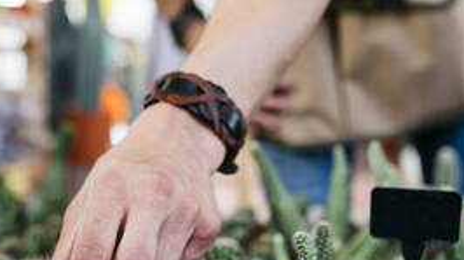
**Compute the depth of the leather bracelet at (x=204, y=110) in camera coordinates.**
Approx. 59.4 cm.

